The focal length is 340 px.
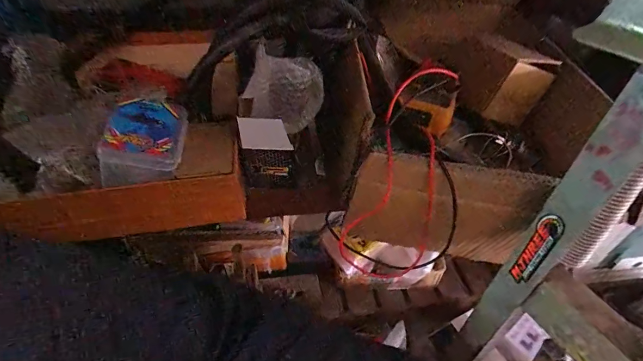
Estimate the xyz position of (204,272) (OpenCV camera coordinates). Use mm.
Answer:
(-220, 173, 637)

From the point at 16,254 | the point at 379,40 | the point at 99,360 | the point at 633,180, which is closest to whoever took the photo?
the point at 633,180

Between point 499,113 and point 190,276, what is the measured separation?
22.89 inches

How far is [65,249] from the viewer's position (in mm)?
535

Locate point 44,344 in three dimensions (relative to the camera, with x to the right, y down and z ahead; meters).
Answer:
(-0.443, 0.262, 0.543)

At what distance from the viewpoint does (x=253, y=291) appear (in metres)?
0.675

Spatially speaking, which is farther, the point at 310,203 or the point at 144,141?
the point at 310,203

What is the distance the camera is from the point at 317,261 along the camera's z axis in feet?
2.323

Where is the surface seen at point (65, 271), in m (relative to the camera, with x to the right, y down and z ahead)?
(-0.411, 0.145, 0.545)

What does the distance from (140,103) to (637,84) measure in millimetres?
399

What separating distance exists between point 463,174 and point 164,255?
511 millimetres

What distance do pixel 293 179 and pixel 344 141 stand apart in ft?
0.247

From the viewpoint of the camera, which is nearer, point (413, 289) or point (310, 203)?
point (310, 203)

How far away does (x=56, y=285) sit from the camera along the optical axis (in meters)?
0.546

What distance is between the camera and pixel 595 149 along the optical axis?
0.821 ft

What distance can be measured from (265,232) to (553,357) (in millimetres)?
435

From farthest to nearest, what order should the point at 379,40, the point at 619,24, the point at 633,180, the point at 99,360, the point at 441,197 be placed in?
1. the point at 99,360
2. the point at 379,40
3. the point at 441,197
4. the point at 633,180
5. the point at 619,24

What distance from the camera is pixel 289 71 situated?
32.5cm

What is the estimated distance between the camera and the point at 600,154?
248 mm

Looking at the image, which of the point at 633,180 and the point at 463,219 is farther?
the point at 463,219

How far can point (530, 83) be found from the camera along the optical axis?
439mm

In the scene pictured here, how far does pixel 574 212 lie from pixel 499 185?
63mm

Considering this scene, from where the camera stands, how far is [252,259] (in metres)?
0.655
